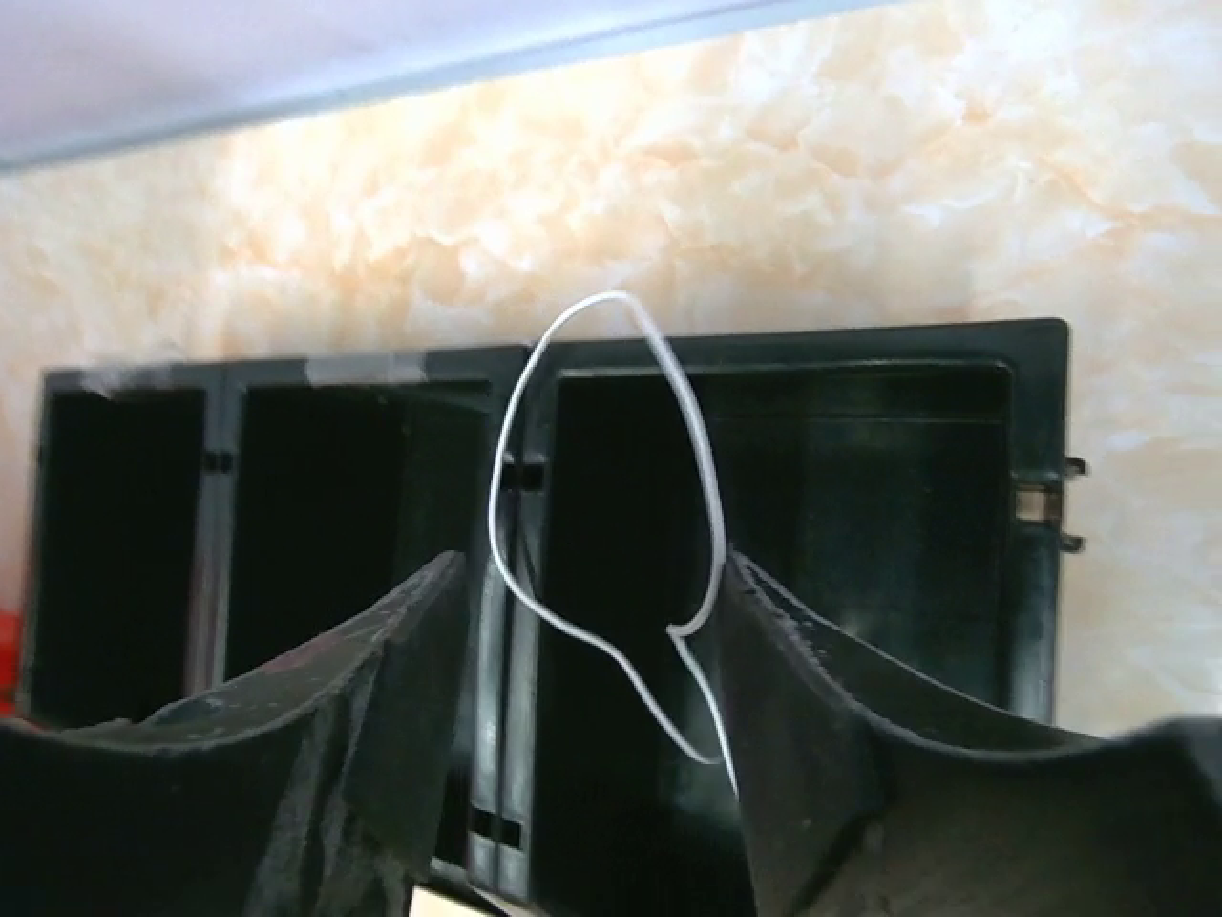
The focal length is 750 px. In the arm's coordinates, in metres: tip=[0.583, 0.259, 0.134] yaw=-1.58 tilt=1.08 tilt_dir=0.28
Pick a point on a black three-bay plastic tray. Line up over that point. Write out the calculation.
Black three-bay plastic tray: pixel (892, 463)
Where the gripper would land: (747, 565)
Offset right in the image ~ 0.047 m
Offset up in the image ~ 0.030 m
Image right, in the arm's axes = (cos(yaw), sin(yaw)) = (cos(-1.58), sin(-1.58)) = (-0.009, -1.000)
Image up, in the arm's axes = (-sin(yaw), cos(yaw)) = (1.000, -0.009)
Move = offset right * image right + offset up * image up = 0.047 * (-0.009, -1.000) + 0.030 * (1.000, -0.009) = (0.030, -0.047) m
Goal = tip + move = (0.583, 0.259) + (0.030, -0.047) = (0.613, 0.212) m
Length of the move = sqrt(0.030**2 + (-0.047)**2) = 0.056 m
Lined up before moving (within 0.02 m)? 0.056 >= 0.02, so no
